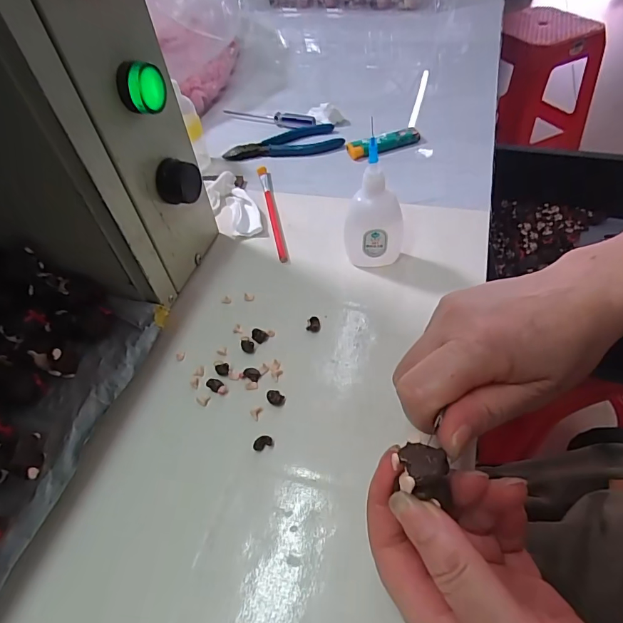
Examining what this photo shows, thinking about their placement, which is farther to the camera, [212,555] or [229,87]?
[229,87]

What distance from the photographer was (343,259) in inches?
14.06

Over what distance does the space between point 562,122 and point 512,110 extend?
25.3 cm

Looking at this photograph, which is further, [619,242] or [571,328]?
[619,242]

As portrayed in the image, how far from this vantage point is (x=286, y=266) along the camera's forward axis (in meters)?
0.36

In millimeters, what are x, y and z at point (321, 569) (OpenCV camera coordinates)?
(5, 130, 213)

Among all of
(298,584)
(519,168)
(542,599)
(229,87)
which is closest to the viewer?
(542,599)

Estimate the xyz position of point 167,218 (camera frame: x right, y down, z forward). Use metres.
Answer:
(-0.107, -0.069, 0.321)

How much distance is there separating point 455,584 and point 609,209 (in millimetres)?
854

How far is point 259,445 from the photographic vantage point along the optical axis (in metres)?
0.26

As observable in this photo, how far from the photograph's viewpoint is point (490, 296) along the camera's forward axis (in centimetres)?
21.5

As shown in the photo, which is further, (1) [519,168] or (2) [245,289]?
(1) [519,168]

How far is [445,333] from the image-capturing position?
0.688 ft

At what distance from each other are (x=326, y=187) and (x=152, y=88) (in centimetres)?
19.9

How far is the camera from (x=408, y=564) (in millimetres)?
184

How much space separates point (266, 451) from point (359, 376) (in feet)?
0.25

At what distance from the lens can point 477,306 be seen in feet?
0.69

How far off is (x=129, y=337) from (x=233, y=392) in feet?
0.29

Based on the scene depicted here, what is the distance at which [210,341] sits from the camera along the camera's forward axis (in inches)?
12.29

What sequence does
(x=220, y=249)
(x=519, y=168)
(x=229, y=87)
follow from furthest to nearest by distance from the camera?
1. (x=519, y=168)
2. (x=229, y=87)
3. (x=220, y=249)

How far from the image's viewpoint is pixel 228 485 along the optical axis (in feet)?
0.80

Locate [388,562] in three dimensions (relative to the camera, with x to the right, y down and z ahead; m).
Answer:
(0.035, 0.112, 0.189)

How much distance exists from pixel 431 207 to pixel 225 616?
34.1 cm
